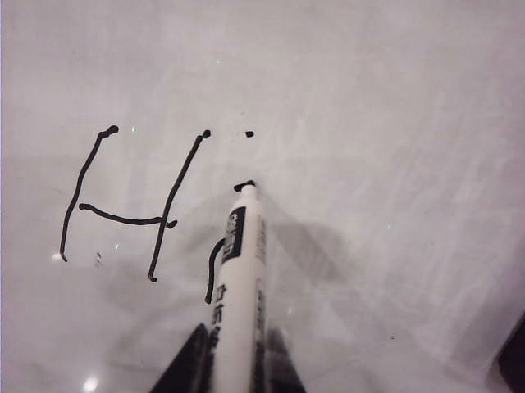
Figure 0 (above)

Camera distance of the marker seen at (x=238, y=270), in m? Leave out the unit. 0.114
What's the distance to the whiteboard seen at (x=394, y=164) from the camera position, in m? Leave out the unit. 0.156
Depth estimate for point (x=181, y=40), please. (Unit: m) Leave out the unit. 0.156
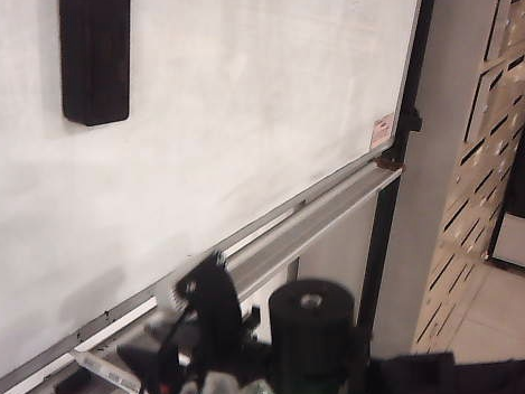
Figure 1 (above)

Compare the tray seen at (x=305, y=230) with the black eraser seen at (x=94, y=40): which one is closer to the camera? black eraser
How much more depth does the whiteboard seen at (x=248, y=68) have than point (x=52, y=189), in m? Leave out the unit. 0.188
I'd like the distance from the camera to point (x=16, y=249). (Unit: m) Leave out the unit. 0.415
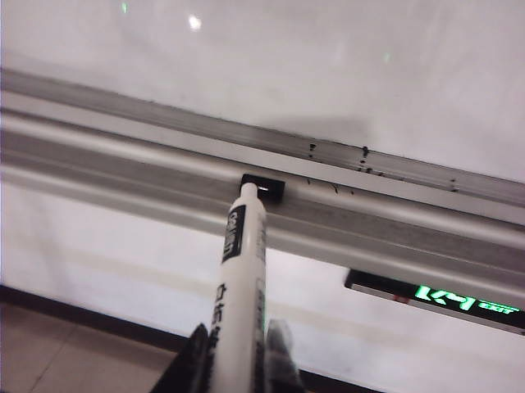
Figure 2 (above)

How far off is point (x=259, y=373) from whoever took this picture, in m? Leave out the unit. 0.085
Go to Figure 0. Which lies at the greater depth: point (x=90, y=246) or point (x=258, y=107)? point (x=90, y=246)
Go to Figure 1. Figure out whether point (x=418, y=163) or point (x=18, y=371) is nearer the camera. point (x=18, y=371)
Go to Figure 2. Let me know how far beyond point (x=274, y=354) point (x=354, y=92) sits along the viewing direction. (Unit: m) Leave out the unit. 0.152
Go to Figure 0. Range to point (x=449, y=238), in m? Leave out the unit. 0.161
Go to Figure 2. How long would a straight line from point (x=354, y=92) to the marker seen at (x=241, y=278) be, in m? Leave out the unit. 0.167
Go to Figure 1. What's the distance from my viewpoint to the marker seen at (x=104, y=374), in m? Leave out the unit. 0.488
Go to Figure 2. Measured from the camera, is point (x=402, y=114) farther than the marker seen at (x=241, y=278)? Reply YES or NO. YES
